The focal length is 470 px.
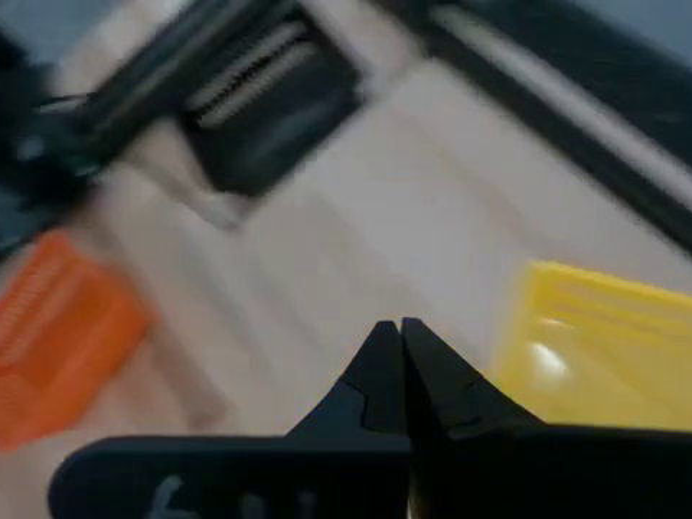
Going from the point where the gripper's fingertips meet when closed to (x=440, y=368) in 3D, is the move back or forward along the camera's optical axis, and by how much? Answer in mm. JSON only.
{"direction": "back", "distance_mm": 31}

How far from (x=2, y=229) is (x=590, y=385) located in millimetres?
539

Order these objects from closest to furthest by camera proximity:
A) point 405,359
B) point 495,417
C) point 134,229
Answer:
point 495,417
point 405,359
point 134,229

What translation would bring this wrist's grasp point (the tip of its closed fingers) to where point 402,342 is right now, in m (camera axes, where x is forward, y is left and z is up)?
(-0.018, 0.000, 0.003)

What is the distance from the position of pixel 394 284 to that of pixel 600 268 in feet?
0.404

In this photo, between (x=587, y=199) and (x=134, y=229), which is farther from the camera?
(x=134, y=229)

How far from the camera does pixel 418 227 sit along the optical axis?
0.311 metres

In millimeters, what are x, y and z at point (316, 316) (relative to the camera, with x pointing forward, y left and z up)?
(320, 20, -39)

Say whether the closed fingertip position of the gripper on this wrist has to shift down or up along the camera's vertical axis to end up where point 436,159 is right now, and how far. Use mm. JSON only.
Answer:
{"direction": "up", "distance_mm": 87}

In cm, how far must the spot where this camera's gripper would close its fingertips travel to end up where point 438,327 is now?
19.0

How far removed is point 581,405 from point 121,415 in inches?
13.90

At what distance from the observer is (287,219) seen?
1.131 feet

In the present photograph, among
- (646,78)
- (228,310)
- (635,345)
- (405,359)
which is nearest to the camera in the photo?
(405,359)

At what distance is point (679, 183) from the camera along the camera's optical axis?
11.18 inches

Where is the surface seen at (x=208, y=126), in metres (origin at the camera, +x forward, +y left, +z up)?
(0.436, 0.129, 0.125)

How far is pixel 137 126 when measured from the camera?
1.568 feet

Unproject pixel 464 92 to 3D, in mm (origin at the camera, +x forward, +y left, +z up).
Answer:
(326, -84, 117)

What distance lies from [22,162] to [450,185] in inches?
15.22

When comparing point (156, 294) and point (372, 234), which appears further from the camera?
point (156, 294)

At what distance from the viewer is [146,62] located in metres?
0.486

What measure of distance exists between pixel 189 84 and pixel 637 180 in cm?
40.3

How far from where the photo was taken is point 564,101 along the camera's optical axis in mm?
317

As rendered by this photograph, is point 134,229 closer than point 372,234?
No

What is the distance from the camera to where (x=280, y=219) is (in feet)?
1.137

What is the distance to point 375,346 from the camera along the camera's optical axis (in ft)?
0.289

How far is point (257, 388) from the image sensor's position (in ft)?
1.186

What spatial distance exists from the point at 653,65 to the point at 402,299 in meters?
0.236
